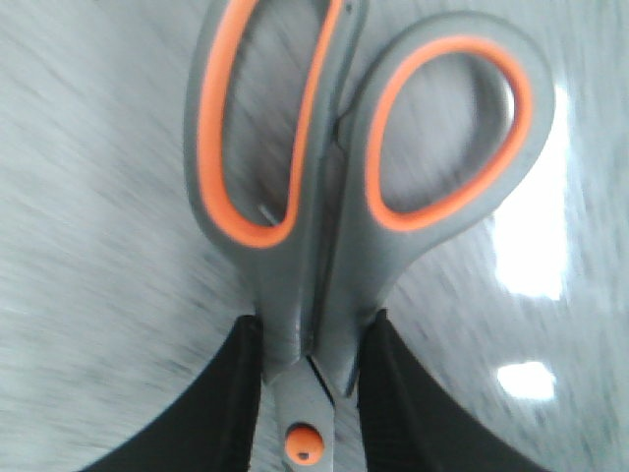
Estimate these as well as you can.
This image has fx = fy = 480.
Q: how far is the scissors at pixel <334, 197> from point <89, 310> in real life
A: about 0.100 m
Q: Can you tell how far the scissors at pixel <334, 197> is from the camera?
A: about 0.119 m
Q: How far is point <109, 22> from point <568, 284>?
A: about 0.152 m
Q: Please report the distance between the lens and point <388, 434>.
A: about 0.083 m
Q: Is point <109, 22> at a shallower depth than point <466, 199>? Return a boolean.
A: false
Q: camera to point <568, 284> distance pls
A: about 0.130 m
